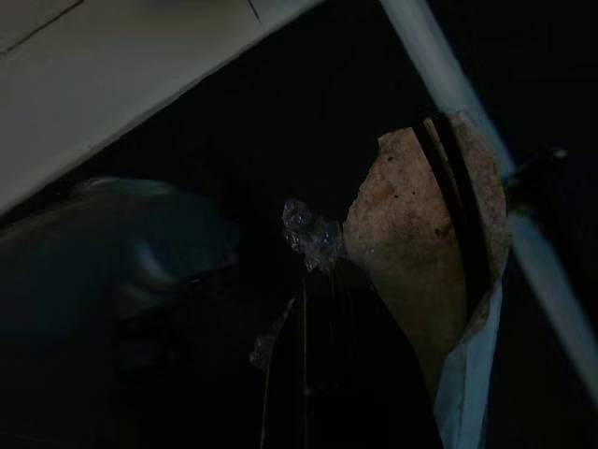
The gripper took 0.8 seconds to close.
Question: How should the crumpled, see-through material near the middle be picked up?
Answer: Pinch it gently but securely, since it looks light and flimsy and could slip or tear.

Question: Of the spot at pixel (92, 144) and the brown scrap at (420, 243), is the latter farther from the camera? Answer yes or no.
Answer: No.

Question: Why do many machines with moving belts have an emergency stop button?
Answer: It lets someone halt the machine quickly if there is danger.

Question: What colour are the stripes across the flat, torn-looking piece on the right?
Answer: The stripes are black.

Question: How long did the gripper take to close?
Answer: 0.8 seconds

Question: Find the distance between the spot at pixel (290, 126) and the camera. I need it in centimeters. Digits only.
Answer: 65.6

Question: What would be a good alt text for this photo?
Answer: A dim view past a dark gripper toward scraps of material on a dark surface, with a pale panel at the upper left.

